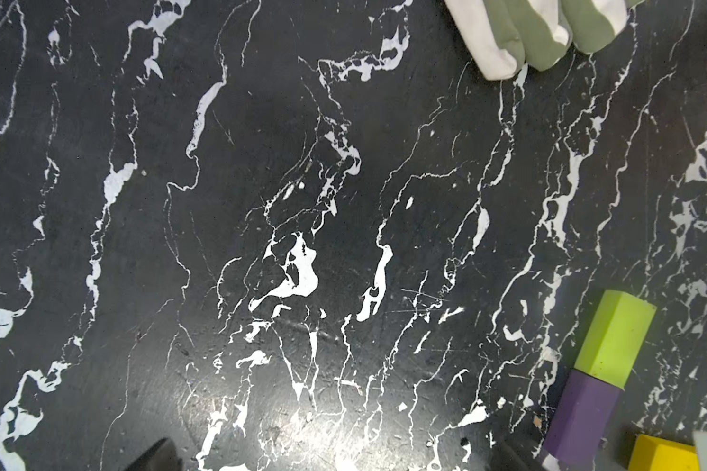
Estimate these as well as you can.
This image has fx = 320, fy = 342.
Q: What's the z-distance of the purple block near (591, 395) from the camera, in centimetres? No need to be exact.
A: 23
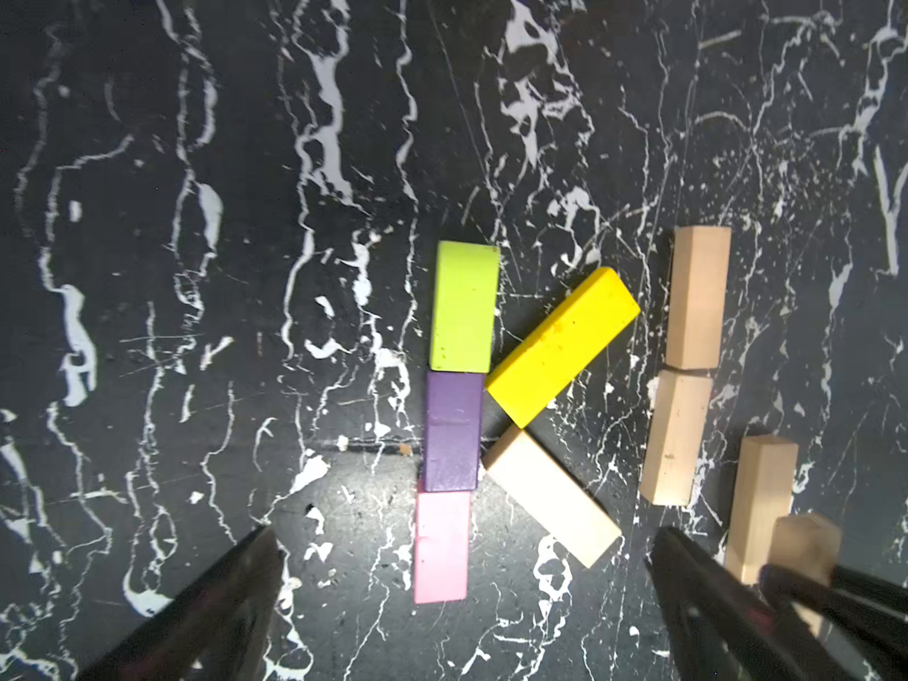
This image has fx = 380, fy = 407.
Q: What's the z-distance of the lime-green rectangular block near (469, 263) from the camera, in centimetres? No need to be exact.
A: 19
